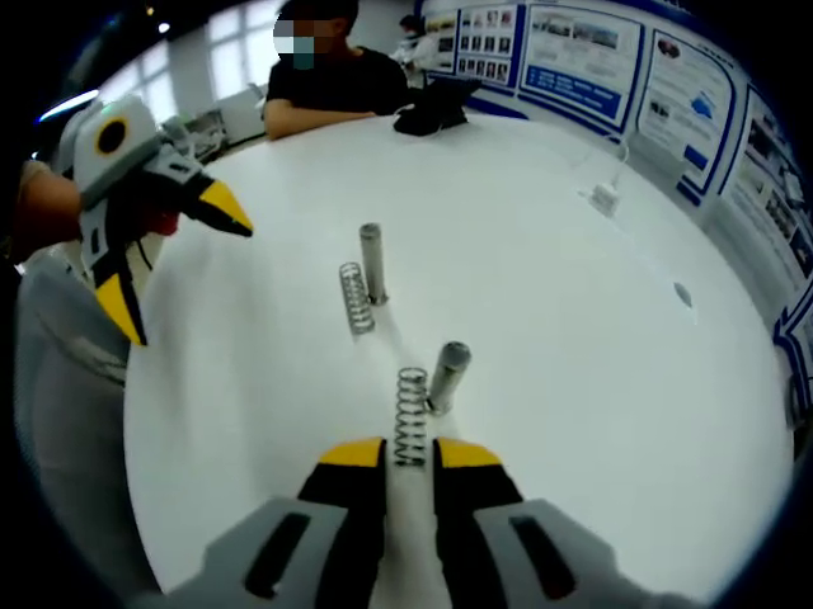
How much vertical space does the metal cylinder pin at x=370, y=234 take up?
I'd say 2 inches.
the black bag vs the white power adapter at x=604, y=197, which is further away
the black bag
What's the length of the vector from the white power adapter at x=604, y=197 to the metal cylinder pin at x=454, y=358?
About 14 inches, straight-line.
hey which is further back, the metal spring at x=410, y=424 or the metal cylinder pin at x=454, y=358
That would be the metal spring.
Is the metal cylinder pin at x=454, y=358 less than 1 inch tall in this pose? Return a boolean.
false
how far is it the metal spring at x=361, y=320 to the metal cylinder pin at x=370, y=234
Around 2 inches.
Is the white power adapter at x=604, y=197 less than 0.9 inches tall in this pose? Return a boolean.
false
